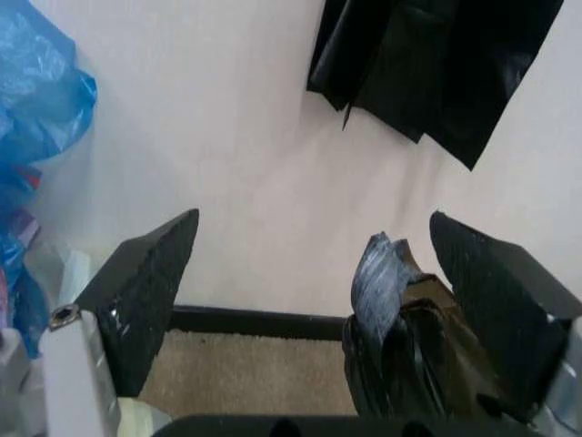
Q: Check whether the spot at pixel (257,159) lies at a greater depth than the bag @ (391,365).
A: yes
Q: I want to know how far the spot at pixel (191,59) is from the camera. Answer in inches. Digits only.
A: 15
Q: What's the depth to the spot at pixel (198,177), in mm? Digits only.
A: 462
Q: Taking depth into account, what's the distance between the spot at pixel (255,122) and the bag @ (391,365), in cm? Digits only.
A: 30
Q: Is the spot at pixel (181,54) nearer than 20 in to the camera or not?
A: yes
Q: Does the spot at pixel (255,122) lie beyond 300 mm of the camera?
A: yes
